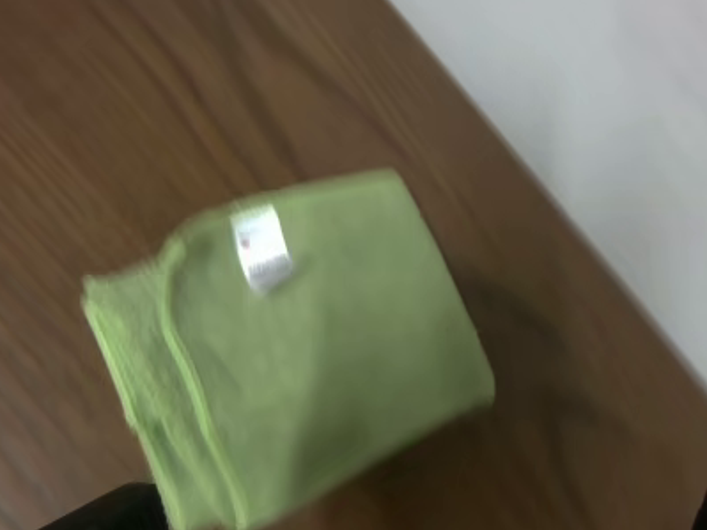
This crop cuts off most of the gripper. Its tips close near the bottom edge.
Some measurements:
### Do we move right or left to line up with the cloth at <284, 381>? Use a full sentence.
With the gripper as reference, the cloth at <284, 381> sits to the left.

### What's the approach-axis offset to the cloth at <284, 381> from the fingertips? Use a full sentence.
Along the gripper's pointing direction, the cloth at <284, 381> lies ahead of the fingertips by 12.4 cm.

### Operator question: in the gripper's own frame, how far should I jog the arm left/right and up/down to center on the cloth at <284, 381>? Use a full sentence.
The sideways and vertical offset from the gripper's axis to the cloth at <284, 381> is 5.6 cm to the left and 5.5 cm down.

